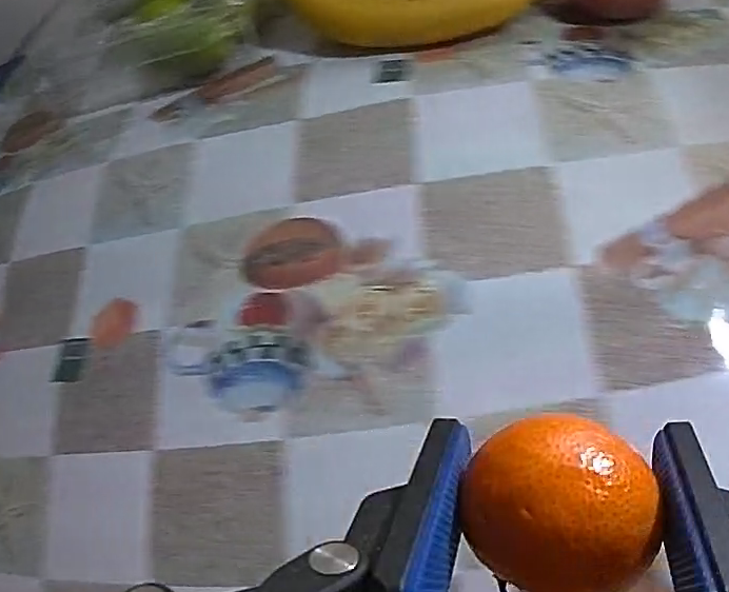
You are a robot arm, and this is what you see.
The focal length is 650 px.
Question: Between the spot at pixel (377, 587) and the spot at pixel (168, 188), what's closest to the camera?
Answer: the spot at pixel (377, 587)

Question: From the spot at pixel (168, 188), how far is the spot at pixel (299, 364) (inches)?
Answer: 5.9 inches

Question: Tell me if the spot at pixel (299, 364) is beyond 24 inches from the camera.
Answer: no

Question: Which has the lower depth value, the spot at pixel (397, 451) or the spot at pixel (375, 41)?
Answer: the spot at pixel (397, 451)

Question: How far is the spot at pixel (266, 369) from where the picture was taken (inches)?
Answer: 11.3 inches

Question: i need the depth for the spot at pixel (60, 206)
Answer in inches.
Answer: 15.1 inches

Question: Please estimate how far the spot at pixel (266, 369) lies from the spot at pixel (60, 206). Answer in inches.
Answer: 7.9 inches

